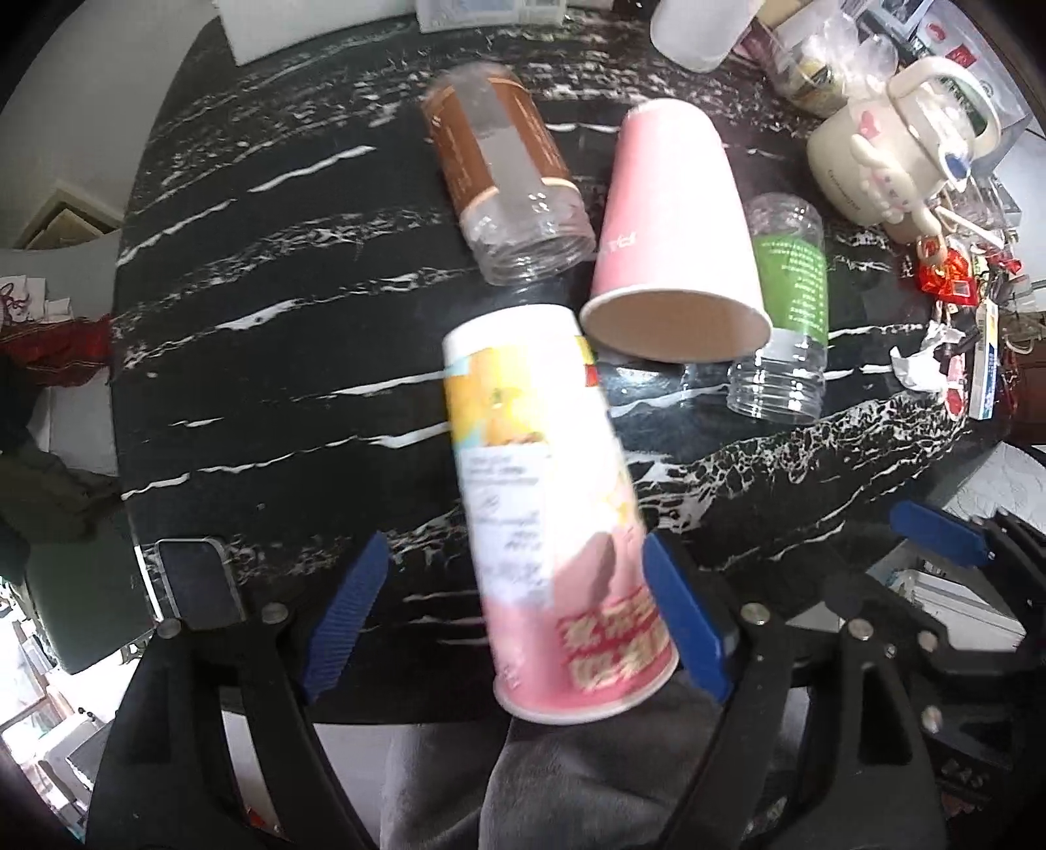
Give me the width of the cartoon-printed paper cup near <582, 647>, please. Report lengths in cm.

6.5 cm

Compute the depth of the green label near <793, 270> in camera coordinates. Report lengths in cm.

16.5 cm

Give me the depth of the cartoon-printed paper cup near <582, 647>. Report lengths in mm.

128 mm

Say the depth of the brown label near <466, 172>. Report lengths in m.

0.158 m

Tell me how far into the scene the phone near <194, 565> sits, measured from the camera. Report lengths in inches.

7.4 in

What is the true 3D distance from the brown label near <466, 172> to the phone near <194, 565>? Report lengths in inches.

11.1 in

